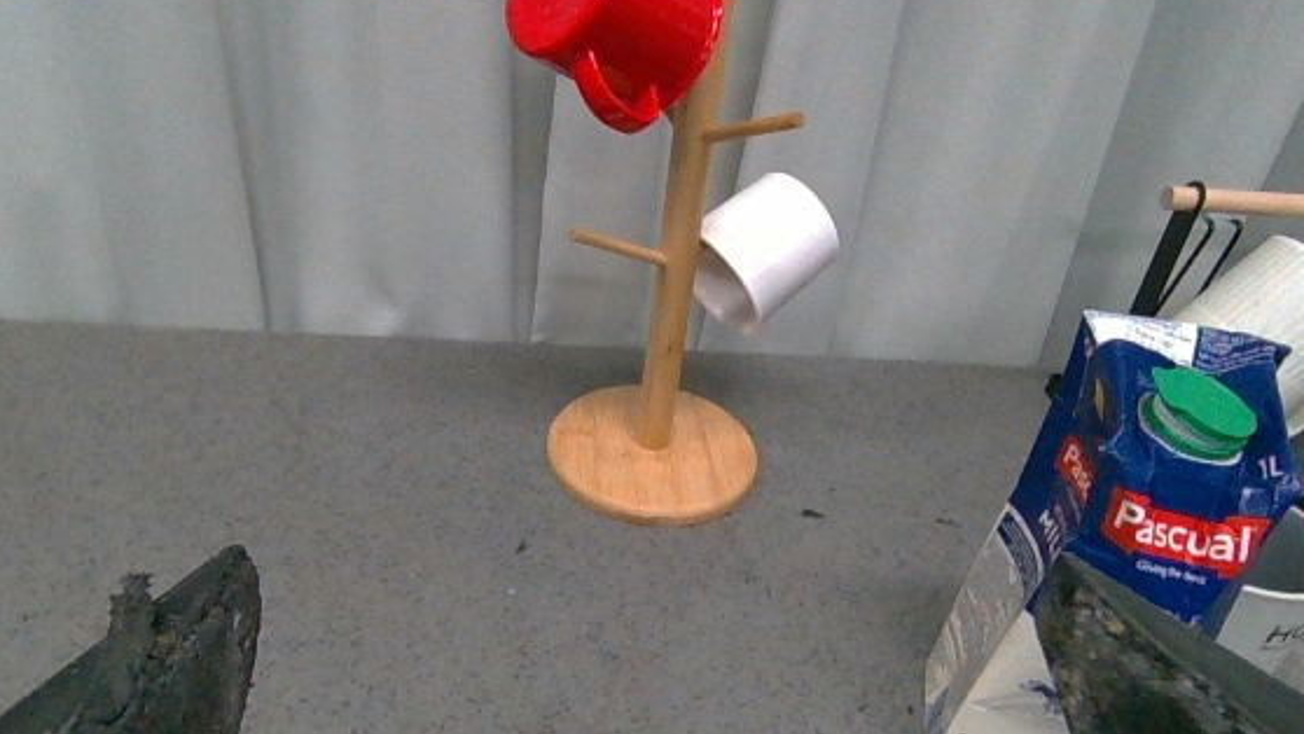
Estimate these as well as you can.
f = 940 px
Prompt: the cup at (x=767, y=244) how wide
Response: Roughly 0.064 metres

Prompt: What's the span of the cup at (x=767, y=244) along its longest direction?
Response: Roughly 0.093 metres

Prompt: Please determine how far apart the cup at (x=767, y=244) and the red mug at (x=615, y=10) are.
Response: Roughly 0.170 metres

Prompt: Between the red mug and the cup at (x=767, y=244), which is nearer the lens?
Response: The red mug

